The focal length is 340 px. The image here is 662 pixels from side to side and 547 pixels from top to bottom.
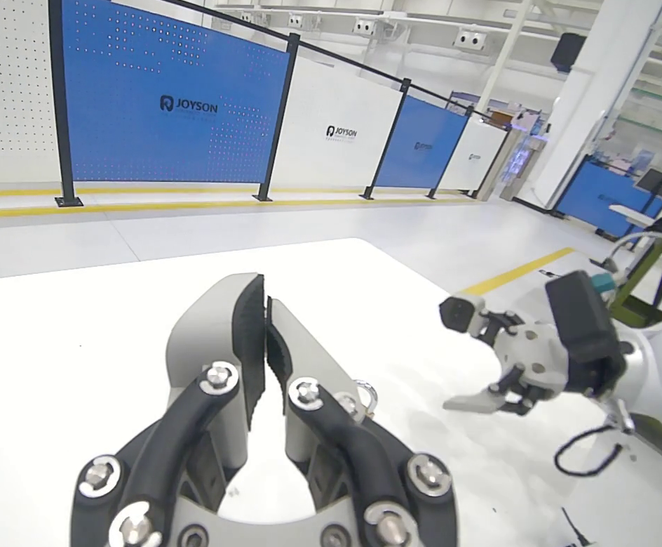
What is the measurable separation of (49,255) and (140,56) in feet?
3.948

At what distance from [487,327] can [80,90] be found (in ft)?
7.149

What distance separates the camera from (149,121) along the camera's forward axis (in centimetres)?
194.8

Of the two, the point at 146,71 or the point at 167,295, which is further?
the point at 146,71

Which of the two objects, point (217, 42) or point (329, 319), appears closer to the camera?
point (329, 319)

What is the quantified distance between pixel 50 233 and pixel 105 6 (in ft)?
3.814

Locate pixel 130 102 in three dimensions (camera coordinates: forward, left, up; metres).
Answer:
(1.823, 1.142, 0.990)

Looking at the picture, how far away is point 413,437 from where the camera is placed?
1.262 feet

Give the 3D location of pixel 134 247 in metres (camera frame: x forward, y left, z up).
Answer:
(1.605, 1.002, 0.142)

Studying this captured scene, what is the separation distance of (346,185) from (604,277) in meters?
3.437

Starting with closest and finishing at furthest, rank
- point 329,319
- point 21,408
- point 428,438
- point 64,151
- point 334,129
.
point 21,408 → point 428,438 → point 329,319 → point 64,151 → point 334,129

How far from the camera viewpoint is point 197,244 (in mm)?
1833

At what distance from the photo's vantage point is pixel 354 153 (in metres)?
3.434

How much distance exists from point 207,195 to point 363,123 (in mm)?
1684

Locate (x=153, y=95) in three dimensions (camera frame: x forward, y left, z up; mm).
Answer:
(1897, 1036, 1054)

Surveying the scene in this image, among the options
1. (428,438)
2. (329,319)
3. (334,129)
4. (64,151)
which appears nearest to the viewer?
(428,438)

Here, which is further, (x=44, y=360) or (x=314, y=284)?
(x=314, y=284)

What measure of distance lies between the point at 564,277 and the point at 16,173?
91.61 inches

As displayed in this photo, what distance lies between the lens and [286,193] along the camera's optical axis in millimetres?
3076

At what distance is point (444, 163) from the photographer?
4.663m

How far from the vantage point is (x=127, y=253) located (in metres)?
1.546

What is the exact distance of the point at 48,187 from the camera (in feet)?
5.595

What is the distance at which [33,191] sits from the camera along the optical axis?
1.684 metres
